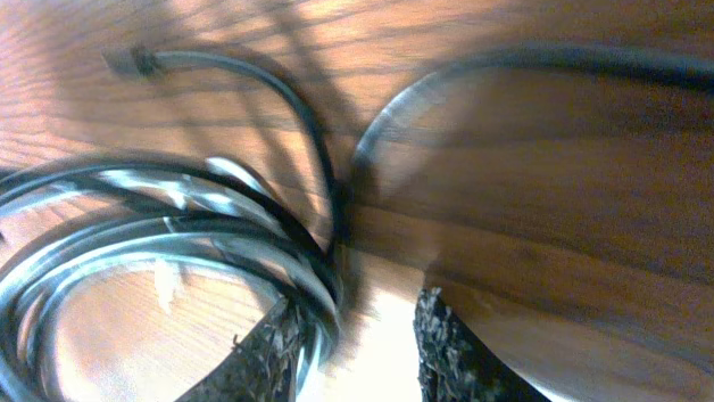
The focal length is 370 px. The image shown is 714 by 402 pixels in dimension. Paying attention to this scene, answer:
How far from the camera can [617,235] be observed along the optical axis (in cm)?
6.7

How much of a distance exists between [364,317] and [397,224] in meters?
0.03

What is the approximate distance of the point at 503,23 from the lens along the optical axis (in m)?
0.07

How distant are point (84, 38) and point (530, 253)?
220 mm

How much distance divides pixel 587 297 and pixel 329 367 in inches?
3.33

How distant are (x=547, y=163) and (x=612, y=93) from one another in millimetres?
16

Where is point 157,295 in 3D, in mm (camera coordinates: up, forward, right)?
(-51, 198, -108)

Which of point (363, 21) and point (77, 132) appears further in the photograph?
point (77, 132)

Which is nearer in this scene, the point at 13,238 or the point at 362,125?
the point at 362,125

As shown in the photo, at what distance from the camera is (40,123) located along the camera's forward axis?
252 mm

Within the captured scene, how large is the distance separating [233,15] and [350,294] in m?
0.09

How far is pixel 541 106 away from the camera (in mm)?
70

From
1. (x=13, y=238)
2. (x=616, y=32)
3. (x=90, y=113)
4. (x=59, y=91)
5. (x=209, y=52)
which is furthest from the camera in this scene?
(x=13, y=238)

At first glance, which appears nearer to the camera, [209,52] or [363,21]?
[363,21]

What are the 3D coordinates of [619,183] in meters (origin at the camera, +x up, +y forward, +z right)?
(0.003, 0.066, 0.046)

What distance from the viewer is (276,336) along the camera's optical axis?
73 mm

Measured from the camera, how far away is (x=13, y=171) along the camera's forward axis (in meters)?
0.33

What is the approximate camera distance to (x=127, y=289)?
22.4cm

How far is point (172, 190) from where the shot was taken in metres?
0.15

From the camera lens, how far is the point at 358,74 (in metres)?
0.09

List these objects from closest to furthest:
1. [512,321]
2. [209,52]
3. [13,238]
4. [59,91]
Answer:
[512,321]
[209,52]
[59,91]
[13,238]

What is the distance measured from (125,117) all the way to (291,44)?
0.12m

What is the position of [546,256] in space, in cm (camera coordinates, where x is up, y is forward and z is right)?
(-1.1, 7.6, 3.9)
